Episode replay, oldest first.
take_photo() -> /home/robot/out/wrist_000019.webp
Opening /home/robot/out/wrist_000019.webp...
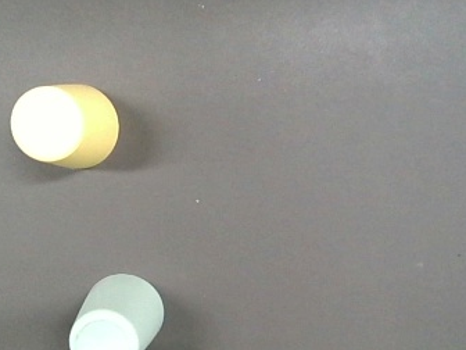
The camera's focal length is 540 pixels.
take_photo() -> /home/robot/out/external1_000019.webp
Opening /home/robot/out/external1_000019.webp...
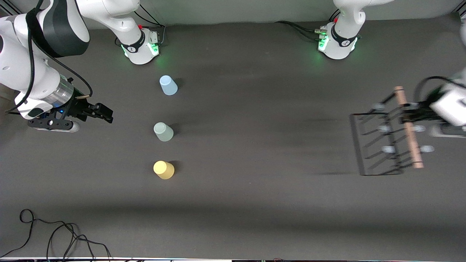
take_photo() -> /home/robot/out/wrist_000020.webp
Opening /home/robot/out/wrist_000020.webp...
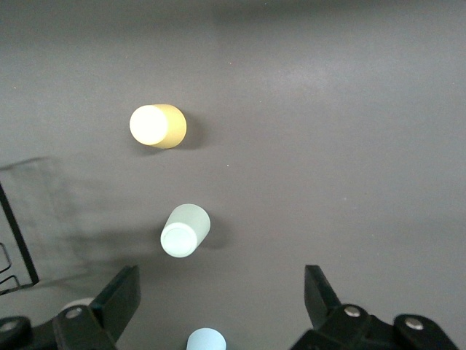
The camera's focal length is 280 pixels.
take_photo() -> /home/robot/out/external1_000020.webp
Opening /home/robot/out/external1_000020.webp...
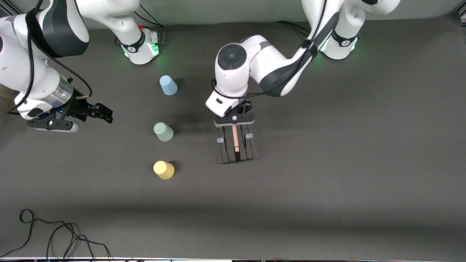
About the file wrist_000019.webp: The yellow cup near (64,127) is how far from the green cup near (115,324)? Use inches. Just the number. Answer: 6.2
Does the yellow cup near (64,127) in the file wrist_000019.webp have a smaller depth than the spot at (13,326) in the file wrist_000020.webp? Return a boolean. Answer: False
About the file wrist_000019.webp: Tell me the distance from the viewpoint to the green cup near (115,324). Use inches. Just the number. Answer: 16.3
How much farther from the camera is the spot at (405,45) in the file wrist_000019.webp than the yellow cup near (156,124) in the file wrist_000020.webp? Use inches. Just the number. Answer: 3.3
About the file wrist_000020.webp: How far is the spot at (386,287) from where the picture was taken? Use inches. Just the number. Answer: 20.7
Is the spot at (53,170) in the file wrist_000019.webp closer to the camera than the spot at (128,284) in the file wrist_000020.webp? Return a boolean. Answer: False
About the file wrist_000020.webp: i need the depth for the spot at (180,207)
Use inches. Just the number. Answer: 19.7
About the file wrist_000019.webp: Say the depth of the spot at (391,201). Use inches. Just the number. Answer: 19.6
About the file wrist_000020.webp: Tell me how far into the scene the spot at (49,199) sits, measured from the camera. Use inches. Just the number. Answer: 20.1
